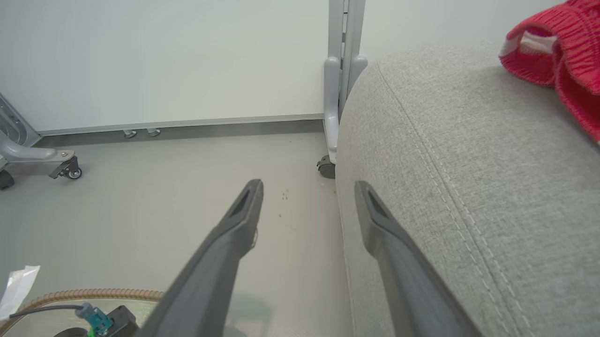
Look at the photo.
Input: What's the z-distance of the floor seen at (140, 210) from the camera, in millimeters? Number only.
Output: 564
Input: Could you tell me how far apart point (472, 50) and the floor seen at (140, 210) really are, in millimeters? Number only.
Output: 706
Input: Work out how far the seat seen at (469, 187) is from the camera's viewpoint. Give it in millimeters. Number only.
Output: 140
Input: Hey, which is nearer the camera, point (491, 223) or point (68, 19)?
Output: point (491, 223)
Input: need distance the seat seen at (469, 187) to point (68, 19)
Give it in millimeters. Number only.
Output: 814
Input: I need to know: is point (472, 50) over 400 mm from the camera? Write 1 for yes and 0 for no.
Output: 0
